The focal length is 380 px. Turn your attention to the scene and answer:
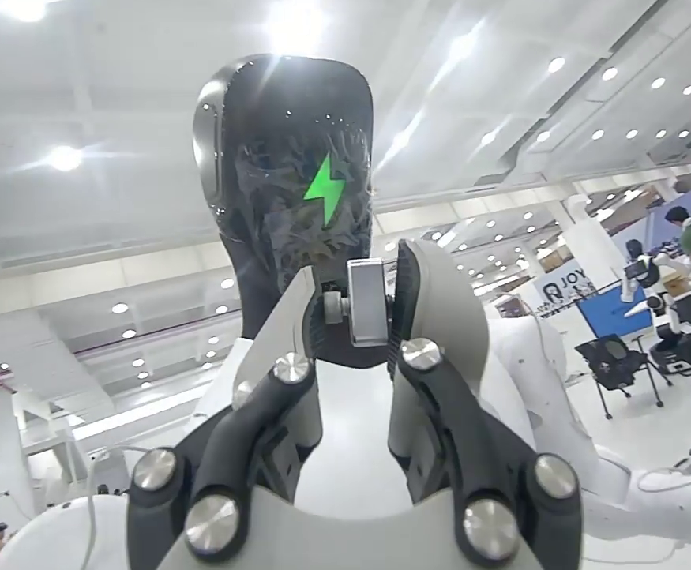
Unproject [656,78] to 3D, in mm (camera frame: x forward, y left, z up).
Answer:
(5332, -4781, 3143)

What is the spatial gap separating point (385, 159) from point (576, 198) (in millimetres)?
3889

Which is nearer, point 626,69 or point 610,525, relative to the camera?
point 610,525

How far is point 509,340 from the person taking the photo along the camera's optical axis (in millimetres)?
440

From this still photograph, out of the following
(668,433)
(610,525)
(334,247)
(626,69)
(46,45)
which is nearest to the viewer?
(334,247)

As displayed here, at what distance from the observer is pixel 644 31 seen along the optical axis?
4.480 meters

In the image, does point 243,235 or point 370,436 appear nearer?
point 370,436

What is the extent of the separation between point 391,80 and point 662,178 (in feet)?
20.004

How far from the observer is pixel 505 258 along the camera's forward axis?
22.479 ft

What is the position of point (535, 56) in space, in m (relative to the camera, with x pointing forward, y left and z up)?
(4.462, -2.418, 2.845)

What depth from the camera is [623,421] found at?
3649mm

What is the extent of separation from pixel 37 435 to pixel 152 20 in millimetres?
6235

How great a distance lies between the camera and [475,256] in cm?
690.3

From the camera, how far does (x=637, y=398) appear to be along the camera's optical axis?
3.962 meters

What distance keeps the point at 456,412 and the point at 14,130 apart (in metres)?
4.526

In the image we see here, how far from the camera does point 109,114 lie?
3384 mm

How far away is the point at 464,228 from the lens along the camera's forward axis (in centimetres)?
662.3

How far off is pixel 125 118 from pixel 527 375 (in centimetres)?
413.3

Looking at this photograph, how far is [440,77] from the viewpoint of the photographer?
14.154 feet

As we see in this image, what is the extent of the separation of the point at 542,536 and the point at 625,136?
8.519 meters

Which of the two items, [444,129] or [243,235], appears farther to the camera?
[444,129]

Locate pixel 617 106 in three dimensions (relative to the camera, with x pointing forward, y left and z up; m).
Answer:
(5.650, -4.351, 2.828)

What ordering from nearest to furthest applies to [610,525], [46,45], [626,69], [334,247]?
[334,247] < [610,525] < [46,45] < [626,69]
